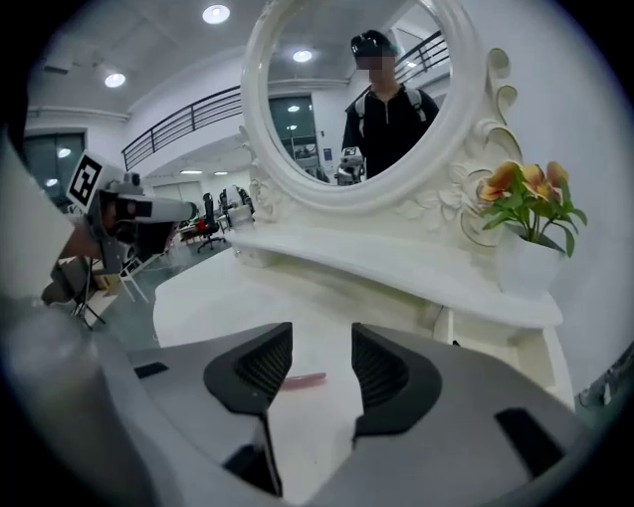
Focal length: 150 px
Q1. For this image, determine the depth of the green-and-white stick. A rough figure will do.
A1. no green-and-white stick in view

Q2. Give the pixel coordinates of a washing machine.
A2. not in frame

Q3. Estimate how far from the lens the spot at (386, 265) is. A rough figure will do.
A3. 192 millimetres

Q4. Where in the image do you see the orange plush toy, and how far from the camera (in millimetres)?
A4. not visible

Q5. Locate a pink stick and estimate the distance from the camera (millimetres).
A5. (301, 380), 150 millimetres

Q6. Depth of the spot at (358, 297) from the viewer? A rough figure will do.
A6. 272 millimetres

